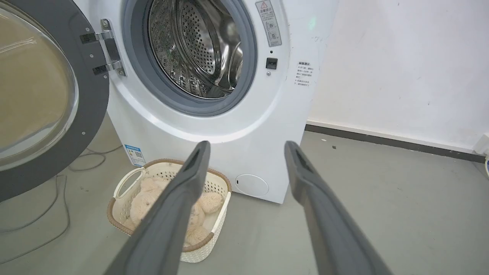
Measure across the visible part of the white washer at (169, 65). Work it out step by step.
Actual span ≈ 52.9 cm
Edge pixels: (81, 43), (310, 102)
Span in pixels = √((310 − 81)² + (102 − 43)²) = 236 px
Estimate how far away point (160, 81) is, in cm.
54.5
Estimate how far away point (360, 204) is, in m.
0.677
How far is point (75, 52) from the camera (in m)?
0.397
